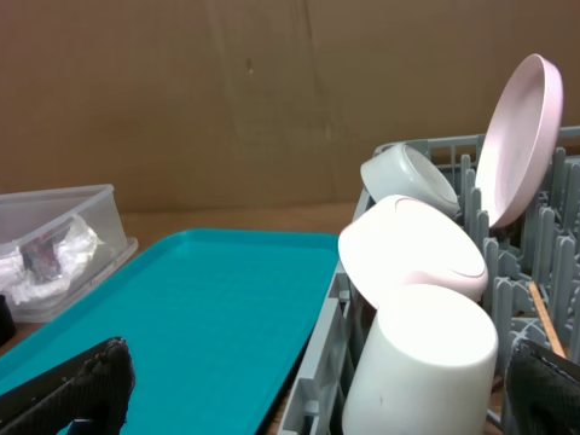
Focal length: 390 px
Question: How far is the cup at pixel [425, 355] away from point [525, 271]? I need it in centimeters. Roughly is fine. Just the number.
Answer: 29

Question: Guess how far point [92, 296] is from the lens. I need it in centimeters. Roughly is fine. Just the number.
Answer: 50

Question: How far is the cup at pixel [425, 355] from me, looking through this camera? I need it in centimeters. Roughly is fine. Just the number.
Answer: 16

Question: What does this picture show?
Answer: A grey dish rack holding pale cups and a pink plate stands beside a teal tray, with a clear plastic container on the left and dark gripper fingers at the lower edges.

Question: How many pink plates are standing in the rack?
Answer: One

